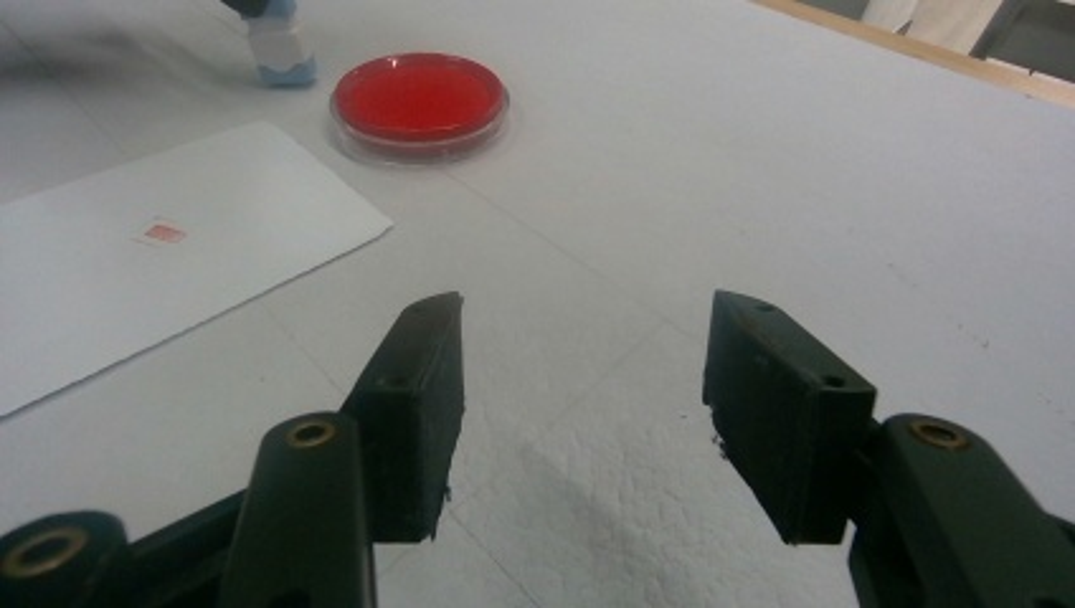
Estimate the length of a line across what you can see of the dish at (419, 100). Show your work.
Physical size ≈ 7.7 cm
Edges: (330, 105), (508, 105)
Size in the image = 508 - 330 = 178 px
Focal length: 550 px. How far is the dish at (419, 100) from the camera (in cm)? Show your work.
Depth = focal length · physical size / size in the image = 550 · 7.7 / 178 = 23.8 cm
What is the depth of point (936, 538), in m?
0.052
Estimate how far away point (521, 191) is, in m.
0.225
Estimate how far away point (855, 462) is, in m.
0.070
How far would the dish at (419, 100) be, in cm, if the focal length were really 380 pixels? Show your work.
Depth = focal length · physical size / size in the image = 380 · 7.7 / 178 = 16.4 cm
